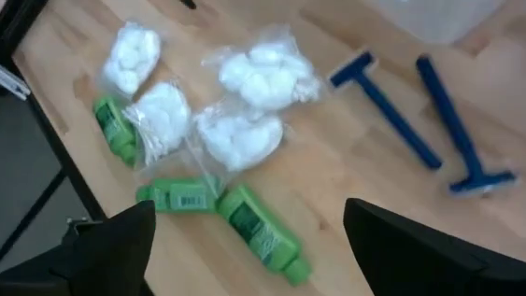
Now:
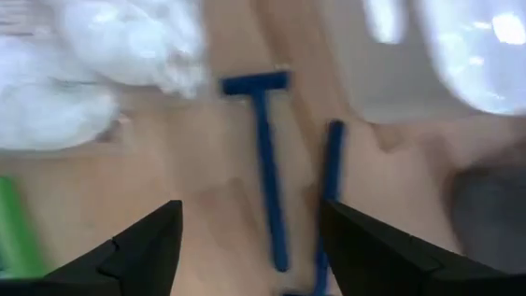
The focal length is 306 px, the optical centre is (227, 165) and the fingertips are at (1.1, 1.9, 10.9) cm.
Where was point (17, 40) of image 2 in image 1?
[225, 117]
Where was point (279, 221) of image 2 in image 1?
[417, 139]
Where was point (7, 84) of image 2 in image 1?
[230, 136]
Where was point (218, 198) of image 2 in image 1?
[365, 144]
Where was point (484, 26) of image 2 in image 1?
out of view
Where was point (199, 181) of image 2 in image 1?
[347, 141]
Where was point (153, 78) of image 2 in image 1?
[294, 96]
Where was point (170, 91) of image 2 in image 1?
[305, 99]
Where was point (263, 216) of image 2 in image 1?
[403, 141]
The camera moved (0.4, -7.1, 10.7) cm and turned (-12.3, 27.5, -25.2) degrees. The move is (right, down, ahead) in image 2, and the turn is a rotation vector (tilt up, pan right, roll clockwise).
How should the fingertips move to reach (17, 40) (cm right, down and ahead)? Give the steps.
Match in image 1: (225, 117)
Lens distortion: small
With the camera's turn undone = (225, 117) rotated by (12.3, -27.5, 25.2) degrees = (107, 6)
Disparity in x = 107 - 17 = 90 px
Pixels from centre = 107 - 227 = -120 px
Depth = (focal length * move right - pixels from centre * move ahead) / disparity = (306 * 0.4 - (-120) * 10.7) / 90 = (122.4 - (-1284)) / 90 = 1406.4 / 90 = 15.6 cm
Right of the camera: about -10.9 cm
Down from the camera: about -6.5 cm
From the fingertips = (right, down, depth) - fingertips = (-10.9, -6.5, 15.6) - (1.1, 1.9, 10.9) = (-12.0, -8.4, 4.7) cm
Between the fingers? no
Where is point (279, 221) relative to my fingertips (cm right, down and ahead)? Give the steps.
Match in image 1: (417, 139)
Lens distortion: small
With the camera's turn undone = (417, 139) rotated by (12.3, -27.5, 25.2) degrees = (263, 125)
Disparity in y = 125 - 221 = -96 px
Pixels from centre = 125 - 165 = -40 px
Depth = (focal length * move down - pixels from centre * move ahead) / disparity = (306 * (-7.1) - (-40) * 10.7) / (-96) = (-2172.6 - (-428)) / (-96) = -1744.6 / (-96) = 18.2 cm
Right of the camera = (x - centre x) * depth / focal length = (279 - 227) * 18.2 / 306 = 3.1 cm
Down from the camera = (y - centre y) * depth / focal length = (221 - 165) * 18.2 / 306 = 3.3 cm
From the fingertips = (right, down, depth) - fingertips = (3.1, 3.3, 18.2) - (1.1, 1.9, 10.9) = (2.0, 1.4, 7.3) cm
Between the fingers? no
